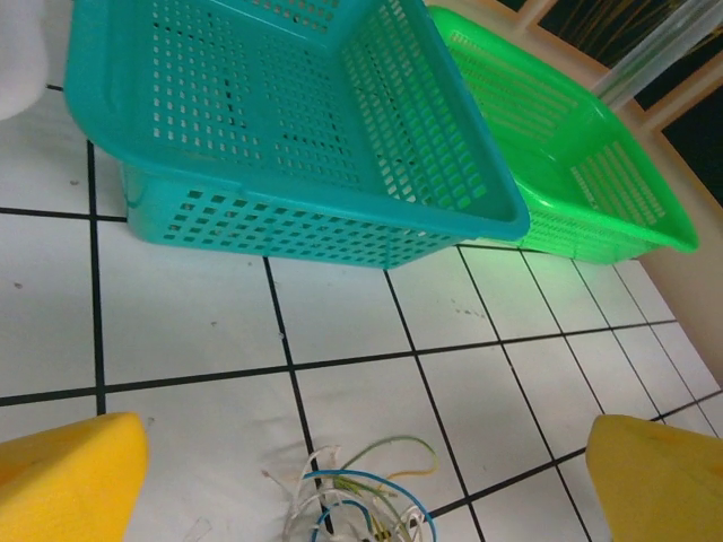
> How far ahead along the tool axis is the teal basket seen at (295, 129) from the TCP? A rough figure will do.
Still 0.33 m.
> With a tolerance of 0.04 m, is the gripper pointed at the teal basket seen at (295, 129)?
Nope
